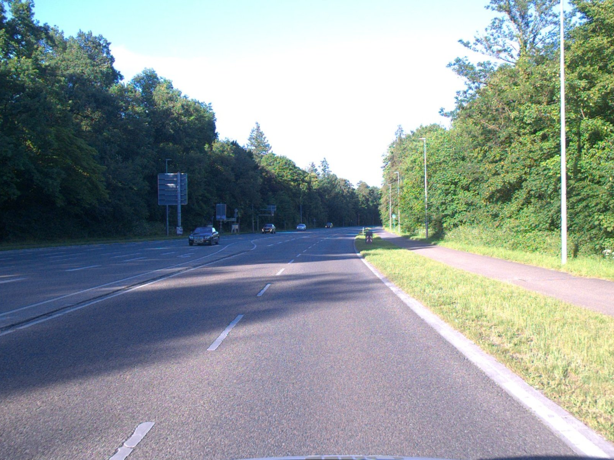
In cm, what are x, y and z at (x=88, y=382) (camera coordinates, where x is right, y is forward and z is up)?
(-218, 626, -146)

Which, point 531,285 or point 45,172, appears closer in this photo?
point 531,285

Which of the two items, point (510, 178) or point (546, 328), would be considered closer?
point (546, 328)

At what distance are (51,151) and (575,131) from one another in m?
34.1

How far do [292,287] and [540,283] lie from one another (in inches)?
262

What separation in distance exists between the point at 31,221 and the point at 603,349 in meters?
46.0

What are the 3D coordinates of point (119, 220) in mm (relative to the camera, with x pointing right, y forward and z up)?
(-18043, 60065, 882)

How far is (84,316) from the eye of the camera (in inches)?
424

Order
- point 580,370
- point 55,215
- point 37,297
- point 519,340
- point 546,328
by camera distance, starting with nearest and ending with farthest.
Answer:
point 580,370 < point 519,340 < point 546,328 < point 37,297 < point 55,215

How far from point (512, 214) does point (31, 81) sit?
1248 inches

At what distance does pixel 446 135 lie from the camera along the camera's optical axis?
174 feet

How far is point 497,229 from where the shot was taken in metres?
33.2

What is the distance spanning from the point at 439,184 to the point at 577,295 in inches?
1370

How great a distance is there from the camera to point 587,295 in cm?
1358

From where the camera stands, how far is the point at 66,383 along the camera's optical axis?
6210 mm

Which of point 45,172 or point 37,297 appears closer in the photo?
point 37,297

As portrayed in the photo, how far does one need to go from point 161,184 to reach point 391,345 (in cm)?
6009

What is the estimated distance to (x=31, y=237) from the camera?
47.4 metres

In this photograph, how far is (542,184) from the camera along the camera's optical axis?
27483 mm

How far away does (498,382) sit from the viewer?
20.9ft

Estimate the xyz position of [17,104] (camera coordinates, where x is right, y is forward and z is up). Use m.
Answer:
(-19.18, 41.48, 7.91)

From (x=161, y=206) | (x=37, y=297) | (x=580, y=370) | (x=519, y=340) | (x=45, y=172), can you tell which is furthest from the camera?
(x=161, y=206)

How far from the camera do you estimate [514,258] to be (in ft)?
81.8
